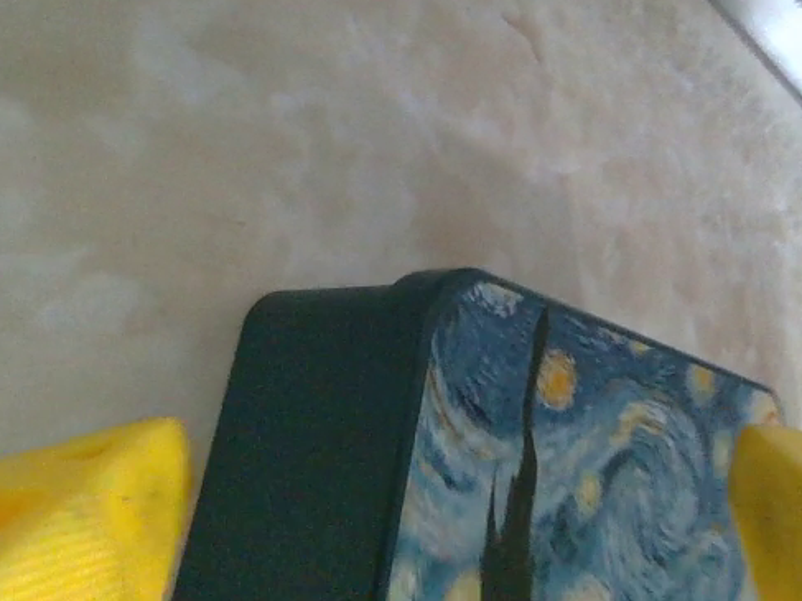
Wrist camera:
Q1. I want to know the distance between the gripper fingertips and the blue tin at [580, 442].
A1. Close to 5.9 centimetres.

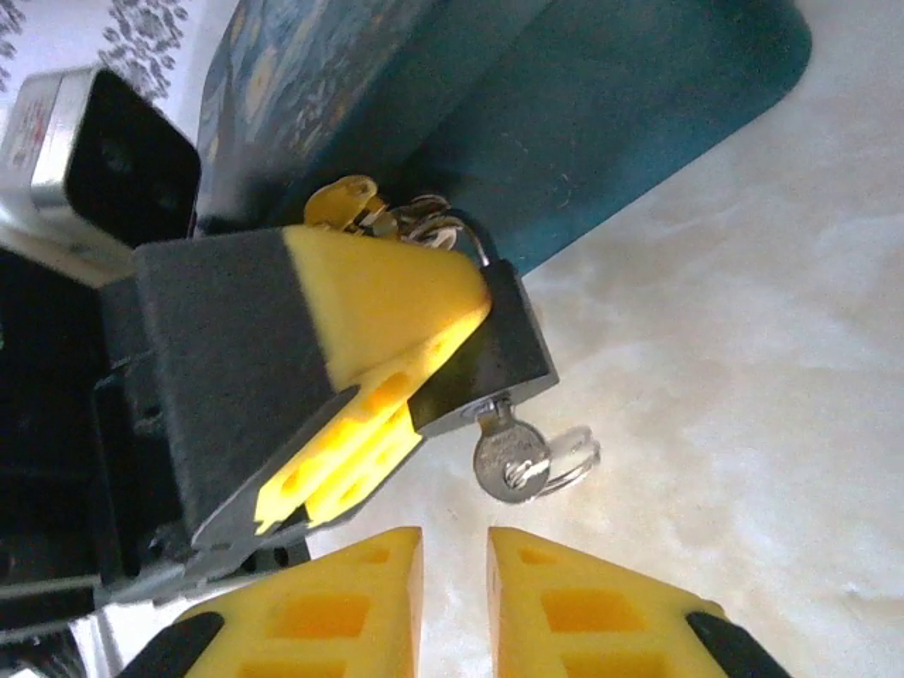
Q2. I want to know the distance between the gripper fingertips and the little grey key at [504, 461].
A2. Close to 2.2 centimetres.

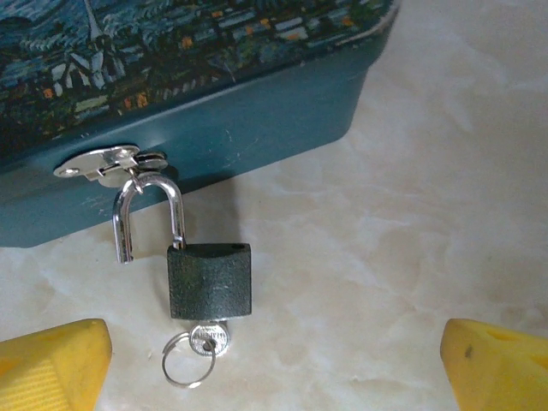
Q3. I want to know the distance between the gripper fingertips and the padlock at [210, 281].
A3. Close to 4.2 centimetres.

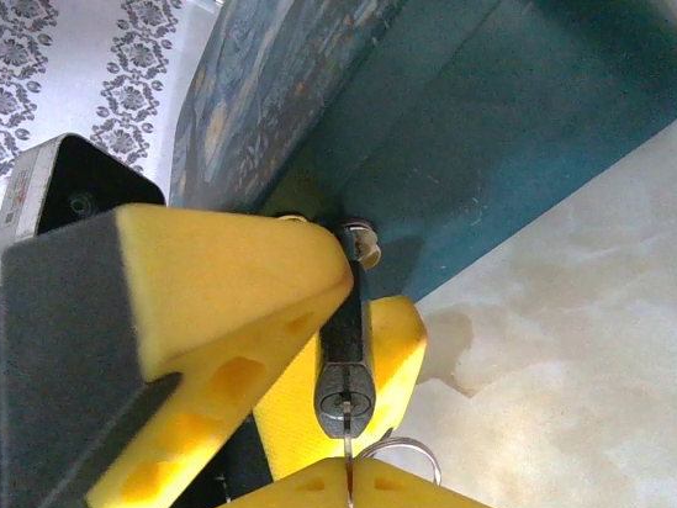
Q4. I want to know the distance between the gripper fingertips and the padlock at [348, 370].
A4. Close to 2.2 centimetres.

